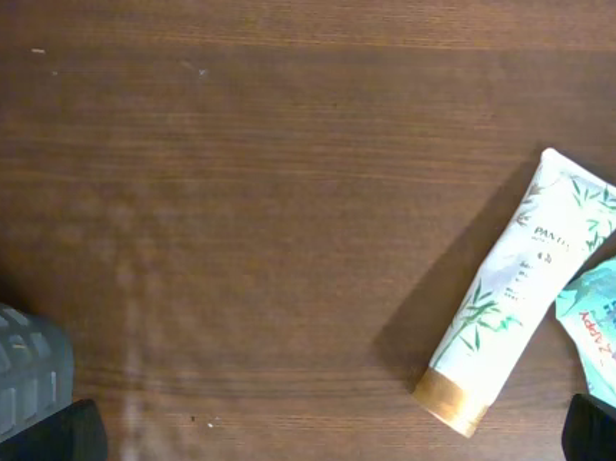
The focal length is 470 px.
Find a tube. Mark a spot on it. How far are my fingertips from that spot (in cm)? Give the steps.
Where the fingertips would meet: pixel (333, 423), depth: about 9.5 cm
Tube: pixel (573, 208), depth: about 33.1 cm
Forward = object depth - fingertip depth = 33.1 - 9.5 = 23.6 cm
Right of the fingertips: about 16.9 cm
Down from the fingertips: about -7.0 cm
Total distance = sqrt(forward^2 + right^2 + down^2) = sqrt(23.6^2 + 16.9^2 + (-7.0)^2) = 29.9 cm
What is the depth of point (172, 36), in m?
0.358
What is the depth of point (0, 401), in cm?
24.5
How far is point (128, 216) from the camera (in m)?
0.353
